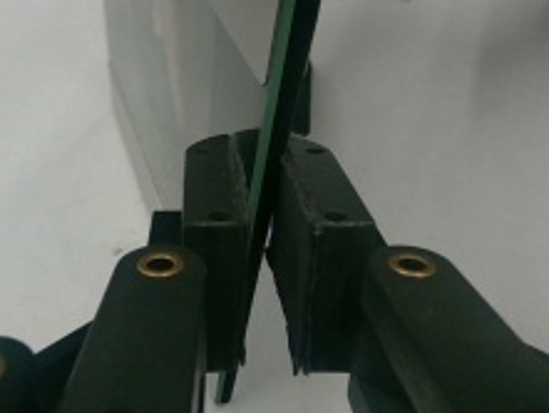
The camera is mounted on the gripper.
Tell me the distance between the camera and the spot at pixel x=202, y=257. Roughly 0.084 m.
Tell me the distance from the viewpoint to the spot at pixel x=122, y=115. Its depth is about 0.263 m.
The spot at pixel x=6, y=257 or the spot at pixel x=393, y=307, which one's closer? Closer: the spot at pixel x=393, y=307
